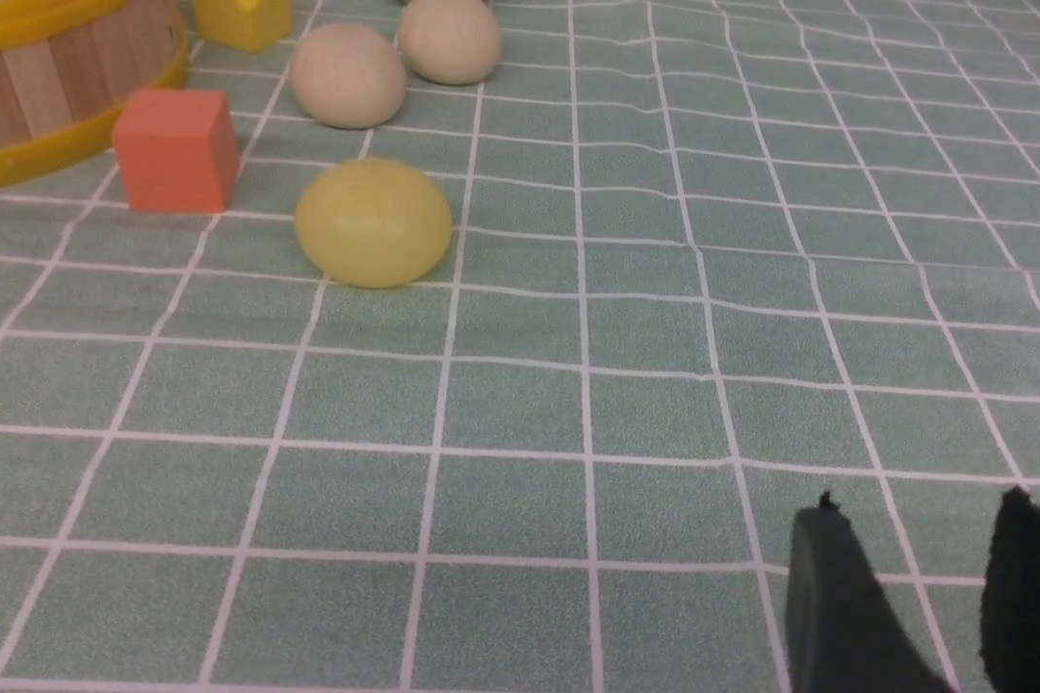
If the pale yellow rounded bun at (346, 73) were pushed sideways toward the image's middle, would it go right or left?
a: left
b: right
b: right
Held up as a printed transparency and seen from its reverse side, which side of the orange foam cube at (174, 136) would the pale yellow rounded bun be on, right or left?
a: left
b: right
a: left
